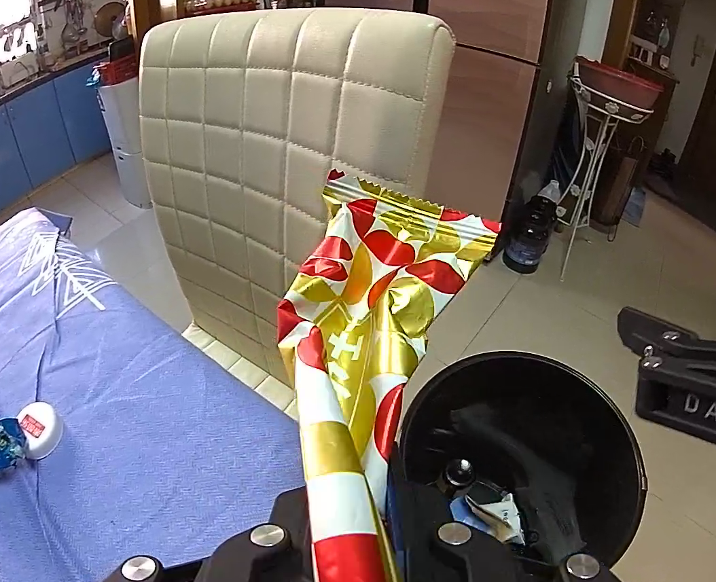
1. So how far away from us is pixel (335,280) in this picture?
Its depth is about 13.0 centimeters.
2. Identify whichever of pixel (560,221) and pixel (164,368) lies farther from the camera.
Pixel (560,221) is the more distant one.
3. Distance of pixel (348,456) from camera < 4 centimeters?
no
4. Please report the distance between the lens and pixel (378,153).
Around 29.8 centimeters.
